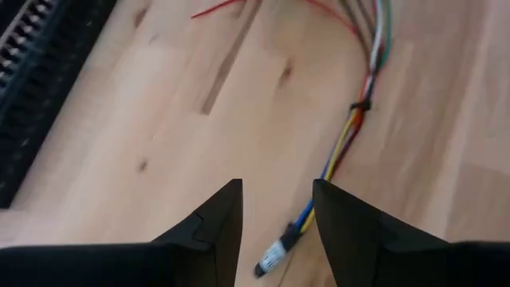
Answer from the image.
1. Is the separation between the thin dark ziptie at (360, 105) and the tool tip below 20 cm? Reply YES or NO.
YES
